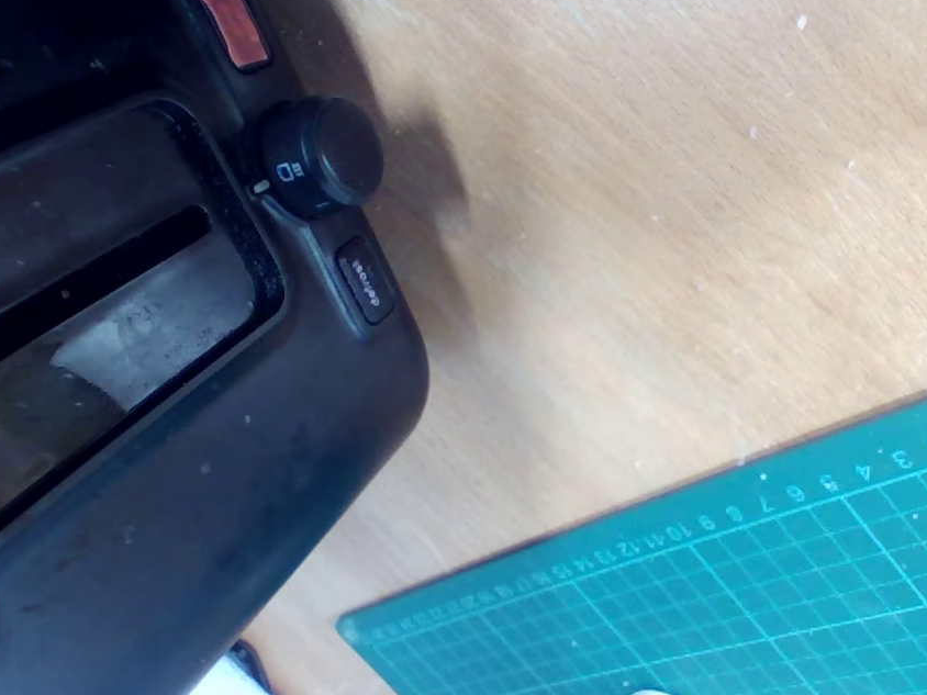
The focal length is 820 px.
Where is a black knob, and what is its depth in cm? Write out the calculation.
Position in the image: (323, 155)
Edges: (266, 167), (379, 141)
Size in the image = √((379 − 266)² + (167 − 141)²) = 116 px
Real size ≈ 3.8 cm
Distance from the camera = focal length × real size ÷ size in the image = 820 × 3.8 ÷ 116 = 26.9 cm
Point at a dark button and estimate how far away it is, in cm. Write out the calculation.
Position in the image: (361, 270)
Edges: (348, 243), (385, 317)
Size in the image = √((385 − 348)² + (317 − 243)²) = 83 px
Real size ≈ 2.9 cm
Distance from the camera = focal length × real size ÷ size in the image = 820 × 2.9 ÷ 83 = 28.7 cm
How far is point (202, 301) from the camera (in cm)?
23.8
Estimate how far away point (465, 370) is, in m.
0.367
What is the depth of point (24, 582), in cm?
18.7
